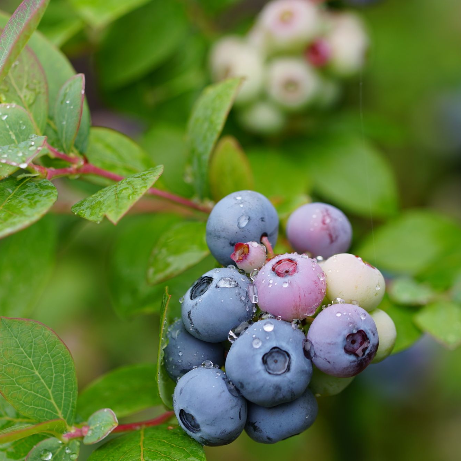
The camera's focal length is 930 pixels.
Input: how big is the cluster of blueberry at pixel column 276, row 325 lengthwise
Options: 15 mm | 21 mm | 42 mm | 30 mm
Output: 42 mm
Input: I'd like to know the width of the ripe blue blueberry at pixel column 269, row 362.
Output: 13 mm
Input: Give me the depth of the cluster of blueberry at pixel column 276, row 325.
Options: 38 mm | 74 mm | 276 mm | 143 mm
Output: 143 mm
